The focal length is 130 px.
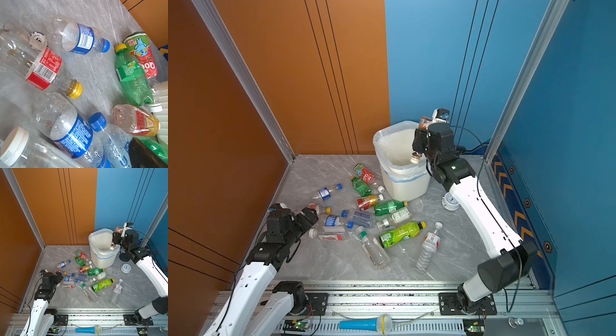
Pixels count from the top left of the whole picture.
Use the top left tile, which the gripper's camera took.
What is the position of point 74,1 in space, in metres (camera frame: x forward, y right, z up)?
(0.337, -0.027, 0.206)

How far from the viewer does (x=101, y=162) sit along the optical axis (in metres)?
0.239

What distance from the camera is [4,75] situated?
7.94 inches

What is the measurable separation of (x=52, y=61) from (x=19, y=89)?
0.251 feet

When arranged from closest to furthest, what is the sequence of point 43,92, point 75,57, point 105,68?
point 43,92, point 75,57, point 105,68

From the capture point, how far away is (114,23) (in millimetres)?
433

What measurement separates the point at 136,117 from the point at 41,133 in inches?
7.48

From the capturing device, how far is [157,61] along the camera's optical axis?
0.559 meters

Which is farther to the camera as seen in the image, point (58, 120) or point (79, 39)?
point (79, 39)

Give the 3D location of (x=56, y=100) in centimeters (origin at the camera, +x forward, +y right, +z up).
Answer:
(20.6, -4.4, -2.3)

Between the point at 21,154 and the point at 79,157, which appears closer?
the point at 21,154

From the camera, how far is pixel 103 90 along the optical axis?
1.113ft

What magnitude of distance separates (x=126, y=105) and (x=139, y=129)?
0.158 ft

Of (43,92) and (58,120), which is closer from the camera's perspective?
(58,120)

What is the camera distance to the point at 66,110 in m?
0.199

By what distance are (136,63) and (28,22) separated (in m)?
0.270

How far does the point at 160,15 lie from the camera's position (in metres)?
0.502

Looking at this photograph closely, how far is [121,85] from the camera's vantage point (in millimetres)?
386

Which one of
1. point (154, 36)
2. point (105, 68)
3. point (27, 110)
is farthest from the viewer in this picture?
point (154, 36)

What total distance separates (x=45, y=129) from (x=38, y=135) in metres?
0.036

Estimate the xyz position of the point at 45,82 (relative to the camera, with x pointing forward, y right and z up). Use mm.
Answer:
(195, -59, 2)

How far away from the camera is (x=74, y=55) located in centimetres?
30.3

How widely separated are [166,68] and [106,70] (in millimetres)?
362
